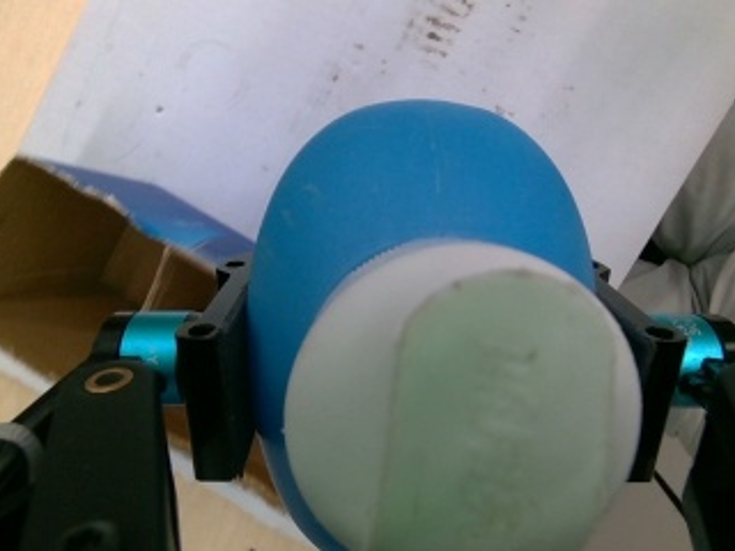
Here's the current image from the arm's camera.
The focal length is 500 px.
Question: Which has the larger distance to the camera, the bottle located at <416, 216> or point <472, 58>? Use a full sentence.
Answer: As for the bottle located at <416, 216> and point <472, 58>, the farther away is point <472, 58>.

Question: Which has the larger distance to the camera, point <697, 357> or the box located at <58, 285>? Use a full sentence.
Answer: As for point <697, 357> and the box located at <58, 285>, the farther away is the box located at <58, 285>.

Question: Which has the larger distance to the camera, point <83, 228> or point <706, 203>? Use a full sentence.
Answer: As for point <83, 228> and point <706, 203>, the farther away is point <706, 203>.

